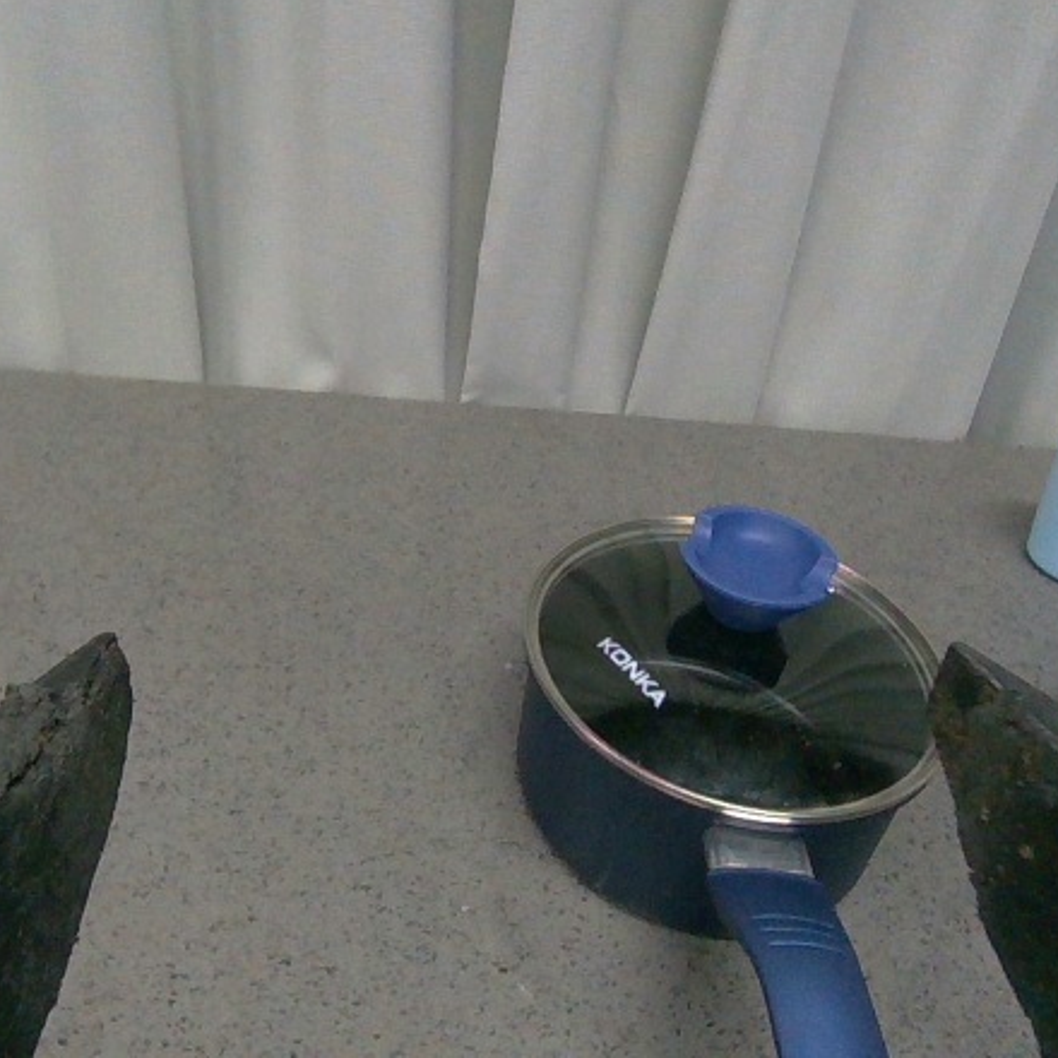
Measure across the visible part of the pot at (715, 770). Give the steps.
Physical size ≈ 14.2 cm
Edge pixels: (519, 749), (893, 814)
Size in pixels = sqrt((893 - 519)^2 + (814 - 749)^2) = 380 px
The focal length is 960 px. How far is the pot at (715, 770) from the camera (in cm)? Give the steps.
Depth = focal length * physical size / size in pixels = 960 * 14.2 / 380 = 35.9 cm
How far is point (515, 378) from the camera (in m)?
0.71
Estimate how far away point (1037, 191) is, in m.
0.63
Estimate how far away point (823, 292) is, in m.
0.68
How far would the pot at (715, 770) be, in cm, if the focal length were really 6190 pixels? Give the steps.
Depth = focal length * physical size / size in pixels = 6190 * 14.2 / 380 = 231.3 cm
